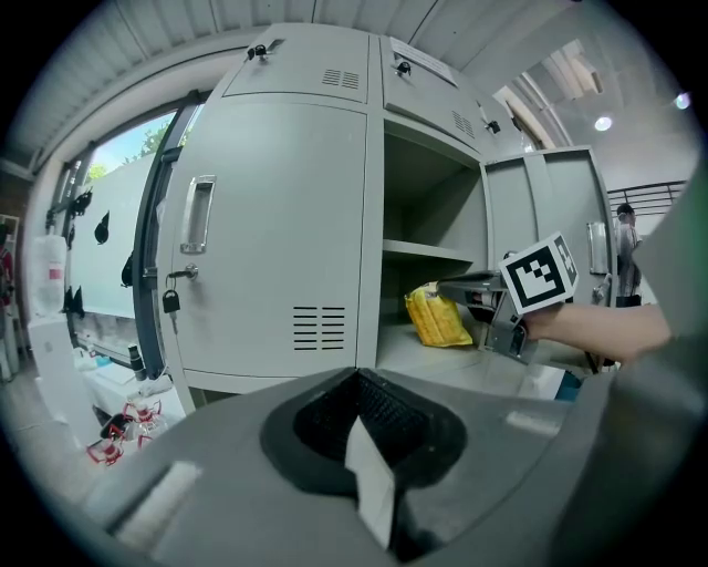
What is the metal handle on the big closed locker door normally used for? It is used for pulling the locker door open and shut.
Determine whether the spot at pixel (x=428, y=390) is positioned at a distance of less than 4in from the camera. Yes.
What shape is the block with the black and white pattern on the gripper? A cube
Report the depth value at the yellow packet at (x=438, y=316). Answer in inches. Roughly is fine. 11in.
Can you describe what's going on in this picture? Seen through a fisheye lens, a bank of pale grey metal lockers stands beside a window, with one compartment open. An arm reaches in from the right with a hand-held gripper that is at a yellow packet inside the compartment. Part of another gripper fills the bottom of the view.
